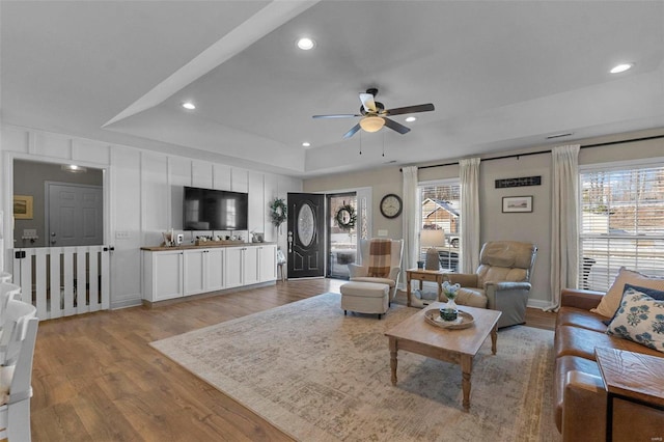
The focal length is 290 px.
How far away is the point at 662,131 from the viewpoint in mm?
3695

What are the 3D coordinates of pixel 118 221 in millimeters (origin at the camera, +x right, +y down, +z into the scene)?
(-3391, 8, 4609)

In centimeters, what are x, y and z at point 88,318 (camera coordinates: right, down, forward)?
(-341, 136, 406)

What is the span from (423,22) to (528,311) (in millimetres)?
4183

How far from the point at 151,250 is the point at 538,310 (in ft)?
19.8

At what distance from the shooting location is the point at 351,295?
405 cm

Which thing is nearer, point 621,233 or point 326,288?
point 621,233

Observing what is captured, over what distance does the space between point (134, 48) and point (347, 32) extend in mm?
1553

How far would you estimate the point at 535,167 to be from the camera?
455 cm

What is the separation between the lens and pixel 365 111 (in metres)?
3.13

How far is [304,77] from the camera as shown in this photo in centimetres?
299

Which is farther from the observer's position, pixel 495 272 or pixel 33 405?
pixel 495 272

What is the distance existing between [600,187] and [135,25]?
5628 millimetres

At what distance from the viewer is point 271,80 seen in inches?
121

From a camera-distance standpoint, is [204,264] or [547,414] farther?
[204,264]

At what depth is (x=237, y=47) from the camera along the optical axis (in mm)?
2125

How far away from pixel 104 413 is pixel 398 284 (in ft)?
16.1

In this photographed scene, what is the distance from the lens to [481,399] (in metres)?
2.13

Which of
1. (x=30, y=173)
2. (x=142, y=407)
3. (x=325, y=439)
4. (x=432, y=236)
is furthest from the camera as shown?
(x=30, y=173)

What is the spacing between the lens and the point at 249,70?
2.86 m

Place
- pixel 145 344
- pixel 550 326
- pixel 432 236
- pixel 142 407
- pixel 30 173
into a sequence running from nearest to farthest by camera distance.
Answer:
pixel 142 407 < pixel 145 344 < pixel 550 326 < pixel 432 236 < pixel 30 173

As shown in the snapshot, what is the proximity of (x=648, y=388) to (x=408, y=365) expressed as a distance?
1758 mm

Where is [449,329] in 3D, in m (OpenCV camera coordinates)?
(0.97, 0.90, 2.39)
